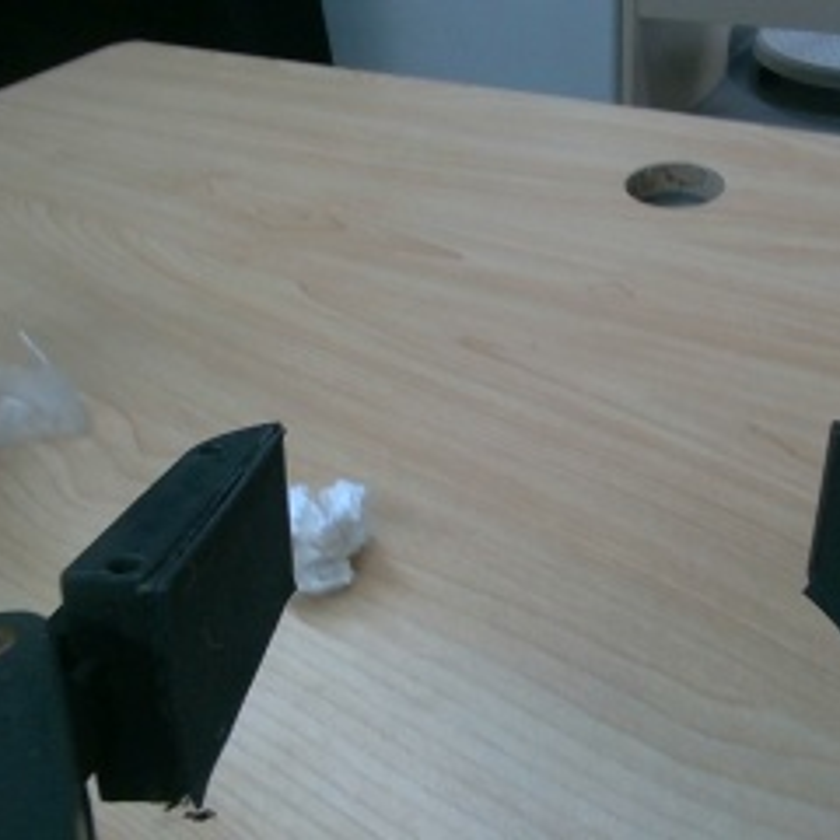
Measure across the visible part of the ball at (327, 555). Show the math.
Actual span ≈ 3.1 cm
Edges: (327, 488), (327, 593)
Span in pixels = 593 - 488 = 105 px
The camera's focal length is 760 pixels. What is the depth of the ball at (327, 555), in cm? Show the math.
Depth = focal length × actual span / span in pixels = 760 × 3.1 / 105 = 22.4 cm
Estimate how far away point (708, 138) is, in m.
0.424
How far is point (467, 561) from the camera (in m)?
0.230
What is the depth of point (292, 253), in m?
0.374
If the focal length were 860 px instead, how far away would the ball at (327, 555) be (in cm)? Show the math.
Depth = focal length × actual span / span in pixels = 860 × 3.1 / 105 = 25.4 cm
